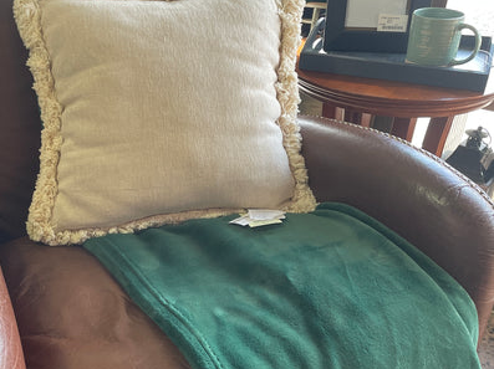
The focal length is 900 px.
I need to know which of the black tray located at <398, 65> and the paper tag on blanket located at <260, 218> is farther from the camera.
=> The black tray.
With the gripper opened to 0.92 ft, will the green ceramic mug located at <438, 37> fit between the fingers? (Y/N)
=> Y.
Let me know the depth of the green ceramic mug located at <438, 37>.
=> 6.0 ft.
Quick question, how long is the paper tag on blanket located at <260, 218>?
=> 0.3 ft.
